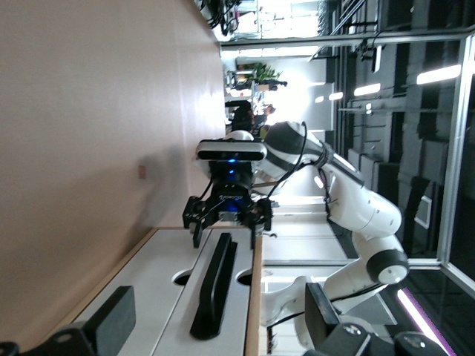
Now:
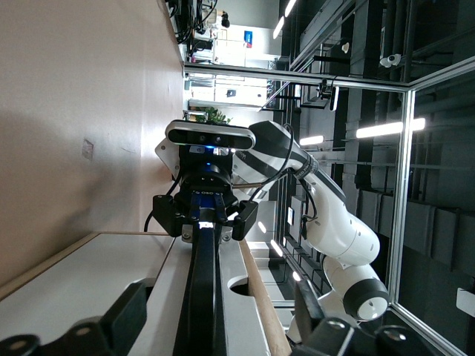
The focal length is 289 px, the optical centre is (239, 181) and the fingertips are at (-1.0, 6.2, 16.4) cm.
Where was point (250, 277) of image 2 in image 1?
[253, 269]
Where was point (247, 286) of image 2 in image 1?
[251, 276]
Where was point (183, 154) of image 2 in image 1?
[212, 164]
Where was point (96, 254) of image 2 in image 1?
[157, 247]
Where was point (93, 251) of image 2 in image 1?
[155, 245]
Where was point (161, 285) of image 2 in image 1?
[196, 273]
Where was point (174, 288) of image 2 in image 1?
[204, 276]
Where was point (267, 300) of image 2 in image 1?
[258, 288]
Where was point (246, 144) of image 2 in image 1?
[258, 157]
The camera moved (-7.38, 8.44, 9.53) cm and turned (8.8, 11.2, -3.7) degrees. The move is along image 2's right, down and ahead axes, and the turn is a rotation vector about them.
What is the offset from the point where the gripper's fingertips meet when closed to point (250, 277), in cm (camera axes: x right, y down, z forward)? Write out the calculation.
Match in image 1: (253, 269)
Lens distortion: small
With the camera's turn undone = (253, 269) rotated by (-8.8, -11.2, 3.7) degrees = (188, 321)
Shift in x = 188 − 250 = -62 px
Pixels from centre = 188 − 239 = -51 px
Depth = (focal length × move right − pixels from centre × move ahead) / shift = (289 × (-7.38) − (-51) × 9.53) / (-62) = (-2132.82 − (-486.03)) / (-62) = -1646.79 / (-62) = 26.6 cm
Right of the camera = (x − centre x) × depth / focal length = (250 − 239) × 26.6 / 289 = 1.0 cm
Down from the camera = (y − centre y) × depth / focal length = (277 − 181) × 26.6 / 289 = 8.8 cm
From the fingertips = (right, down, depth) − fingertips = (1.0, 8.8, 26.6) − (-1.0, 6.2, 16.4) = (2.0, 2.6, 10.2) cm
Would the fingertips close on that exact spot? no
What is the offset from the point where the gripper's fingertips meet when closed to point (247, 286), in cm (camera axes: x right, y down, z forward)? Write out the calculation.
Match in image 1: (251, 276)
Lens distortion: small
With the camera's turn undone = (251, 276) rotated by (-8.8, -11.2, 3.7) degrees = (185, 329)
Shift in x = 185 − 247 = -62 px
Pixels from centre = 185 − 239 = -54 px
Depth = (focal length × move right − pixels from centre × move ahead) / shift = (289 × (-7.38) − (-54) × 9.53) / (-62) = (-2132.82 − (-514.62)) / (-62) = -1618.2 / (-62) = 26.1 cm
Right of the camera = (x − centre x) × depth / focal length = (247 − 239) × 26.1 / 289 = 0.7 cm
Down from the camera = (y − centre y) × depth / focal length = (286 − 181) × 26.1 / 289 = 9.5 cm
From the fingertips = (right, down, depth) − fingertips = (0.7, 9.5, 26.1) − (-1.0, 6.2, 16.4) = (1.7, 3.3, 9.7) cm
Would the fingertips close on that exact spot? no
